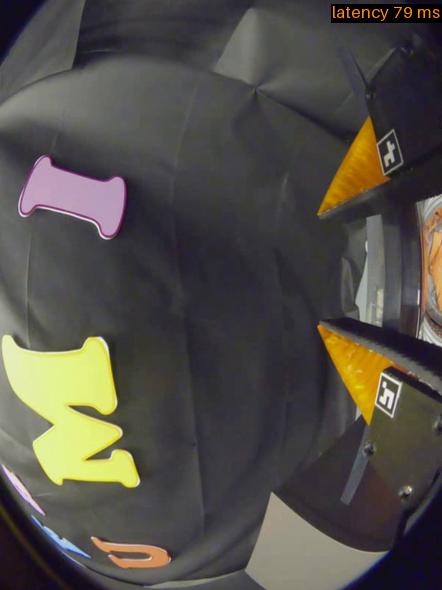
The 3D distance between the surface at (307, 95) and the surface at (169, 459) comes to 93 cm.
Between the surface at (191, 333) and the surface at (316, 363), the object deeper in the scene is the surface at (316, 363).
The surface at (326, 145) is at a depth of 56 cm.
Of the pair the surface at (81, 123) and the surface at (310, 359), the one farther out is the surface at (310, 359).
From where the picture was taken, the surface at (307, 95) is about 42 cm away.
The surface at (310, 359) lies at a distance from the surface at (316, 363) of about 5 cm.
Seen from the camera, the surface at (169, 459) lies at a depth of 42 cm.
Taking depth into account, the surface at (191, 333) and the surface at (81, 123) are 51 cm apart.
